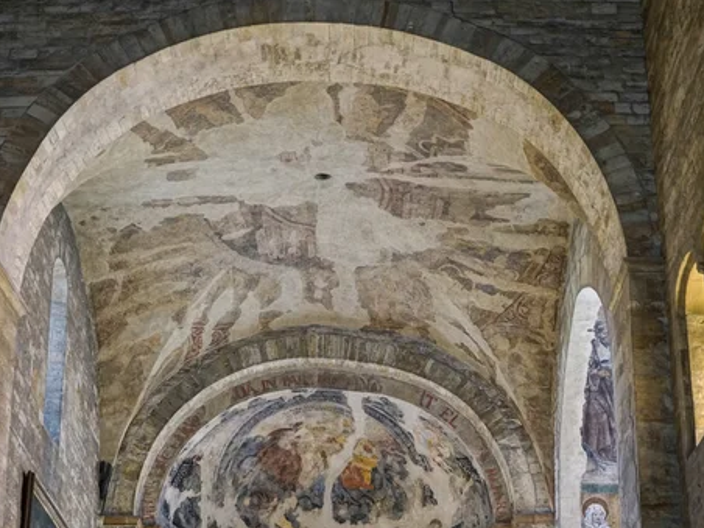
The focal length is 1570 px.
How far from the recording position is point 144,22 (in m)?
11.8

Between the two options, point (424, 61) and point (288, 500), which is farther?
point (288, 500)

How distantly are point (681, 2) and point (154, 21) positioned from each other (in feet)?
12.8

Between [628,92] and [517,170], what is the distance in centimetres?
276

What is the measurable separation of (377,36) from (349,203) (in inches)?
146

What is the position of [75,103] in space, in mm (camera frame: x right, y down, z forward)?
(-2033, -1180, 11515)

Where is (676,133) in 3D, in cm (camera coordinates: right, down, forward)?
(219, -88, 1060)

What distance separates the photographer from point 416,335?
1763 cm

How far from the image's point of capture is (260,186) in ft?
49.4

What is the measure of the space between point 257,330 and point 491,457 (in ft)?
9.77

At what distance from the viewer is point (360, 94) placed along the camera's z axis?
13451mm

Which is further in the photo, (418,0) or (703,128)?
(418,0)

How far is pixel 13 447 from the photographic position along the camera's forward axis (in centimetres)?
1221

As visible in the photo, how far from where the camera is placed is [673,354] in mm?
10459

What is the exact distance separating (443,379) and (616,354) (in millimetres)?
6392

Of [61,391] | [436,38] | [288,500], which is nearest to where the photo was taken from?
[436,38]

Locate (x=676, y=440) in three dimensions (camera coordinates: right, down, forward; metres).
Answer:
(2.13, 1.15, 10.32)

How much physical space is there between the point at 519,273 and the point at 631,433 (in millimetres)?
5610

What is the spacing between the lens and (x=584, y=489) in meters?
16.2

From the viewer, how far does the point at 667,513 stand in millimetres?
10111

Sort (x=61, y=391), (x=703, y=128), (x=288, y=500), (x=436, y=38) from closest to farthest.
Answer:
(x=703, y=128) < (x=436, y=38) < (x=61, y=391) < (x=288, y=500)

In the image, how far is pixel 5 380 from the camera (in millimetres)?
11012

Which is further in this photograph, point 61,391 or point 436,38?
point 61,391
